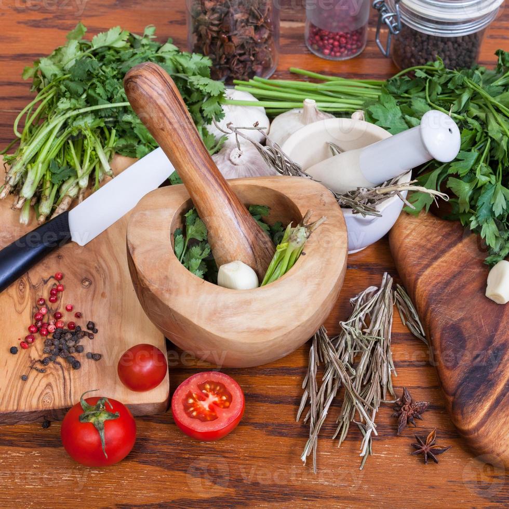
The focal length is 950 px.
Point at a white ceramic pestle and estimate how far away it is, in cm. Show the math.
Position in the image: (390, 155)
Endpoints: (316, 179), (459, 130)
Apparent span = sqrt((459 - 316)^2 + (179 - 130)^2) = 151 px
True span ≈ 9.9 cm
Depth = focal length * true span / apparent span = 950 * 9.9 / 151 = 62.3 cm
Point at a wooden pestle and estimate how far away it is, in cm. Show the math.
Position in the image: (197, 170)
Endpoints: (134, 67), (262, 277)
Apparent span = sqrt((262 - 134)^2 + (277 - 67)^2) = 246 px
True span ≈ 15.3 cm
Depth = focal length * true span / apparent span = 950 * 15.3 / 246 = 59.1 cm
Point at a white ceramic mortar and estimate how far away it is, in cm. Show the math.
Position in the image: (347, 139)
Endpoints: (319, 120), (383, 235)
Apparent span = sqrt((383 - 319)^2 + (235 - 120)^2) = 132 px
True span ≈ 9.4 cm
Depth = focal length * true span / apparent span = 950 * 9.4 / 132 = 67.7 cm
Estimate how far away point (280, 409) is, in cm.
61.6
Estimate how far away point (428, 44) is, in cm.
78.4
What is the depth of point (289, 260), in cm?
59.0
